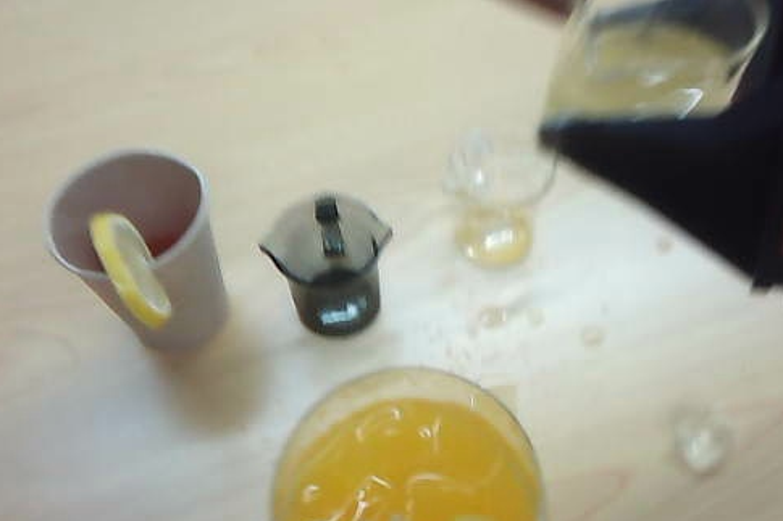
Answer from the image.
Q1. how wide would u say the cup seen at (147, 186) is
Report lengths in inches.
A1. Something like 2.8 inches.

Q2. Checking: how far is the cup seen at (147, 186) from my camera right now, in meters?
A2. The cup seen at (147, 186) sits about 0.382 meters away.

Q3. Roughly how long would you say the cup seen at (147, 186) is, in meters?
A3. Roughly 0.103 meters at its longest.

